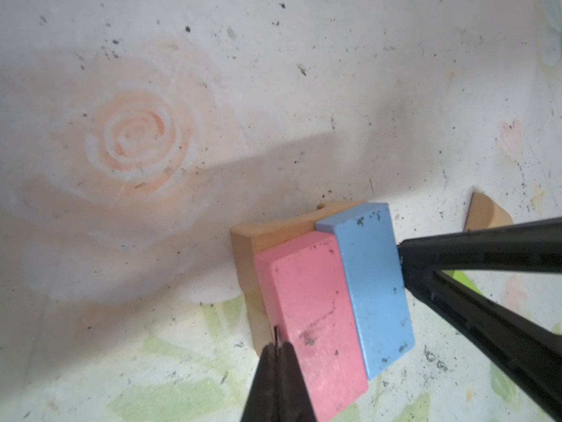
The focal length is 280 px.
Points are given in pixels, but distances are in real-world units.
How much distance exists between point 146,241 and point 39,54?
7.3cm

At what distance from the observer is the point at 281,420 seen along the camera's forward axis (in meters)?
0.067

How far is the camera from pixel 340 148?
15.9 cm

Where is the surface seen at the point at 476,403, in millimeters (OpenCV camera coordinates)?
(152, 140, 224)

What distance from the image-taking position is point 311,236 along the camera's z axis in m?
0.109

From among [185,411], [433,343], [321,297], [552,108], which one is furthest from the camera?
[552,108]

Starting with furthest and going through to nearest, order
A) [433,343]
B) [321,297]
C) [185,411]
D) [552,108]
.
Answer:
[552,108] > [433,343] > [185,411] > [321,297]

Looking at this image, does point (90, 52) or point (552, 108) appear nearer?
point (90, 52)

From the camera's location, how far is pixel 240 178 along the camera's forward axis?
0.133m

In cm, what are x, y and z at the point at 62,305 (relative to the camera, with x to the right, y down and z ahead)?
(-8.1, 3.3, 10.5)

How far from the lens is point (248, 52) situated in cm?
13.3

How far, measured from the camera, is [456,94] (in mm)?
203

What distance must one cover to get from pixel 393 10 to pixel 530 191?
0.200m

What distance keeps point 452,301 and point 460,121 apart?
0.485 ft

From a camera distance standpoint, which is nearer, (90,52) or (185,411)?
(90,52)

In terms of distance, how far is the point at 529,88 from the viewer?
24.8 centimetres

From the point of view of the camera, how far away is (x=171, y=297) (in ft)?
0.398

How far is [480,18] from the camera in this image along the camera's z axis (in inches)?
8.43

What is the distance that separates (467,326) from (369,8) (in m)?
0.165

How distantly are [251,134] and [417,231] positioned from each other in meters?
0.127

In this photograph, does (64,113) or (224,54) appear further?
(224,54)

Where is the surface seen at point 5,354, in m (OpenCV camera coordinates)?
(-0.095, 0.046, 0.098)

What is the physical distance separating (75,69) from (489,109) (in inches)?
10.67
